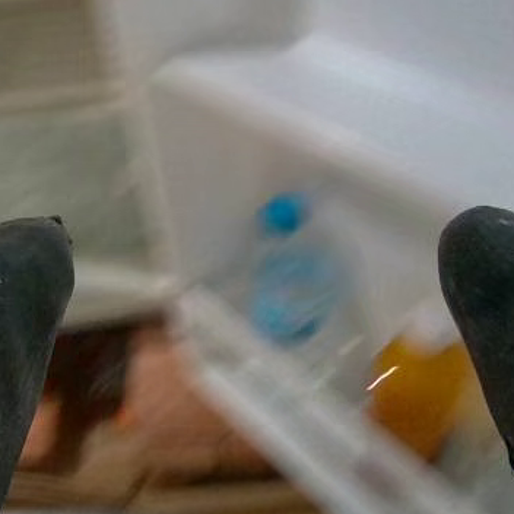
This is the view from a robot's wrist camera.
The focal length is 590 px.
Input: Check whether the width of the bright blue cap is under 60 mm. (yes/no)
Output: Yes.
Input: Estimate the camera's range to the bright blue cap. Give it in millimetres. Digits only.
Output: 428
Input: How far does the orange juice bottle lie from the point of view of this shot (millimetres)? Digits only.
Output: 373
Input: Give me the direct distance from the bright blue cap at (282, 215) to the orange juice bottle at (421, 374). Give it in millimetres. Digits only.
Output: 143
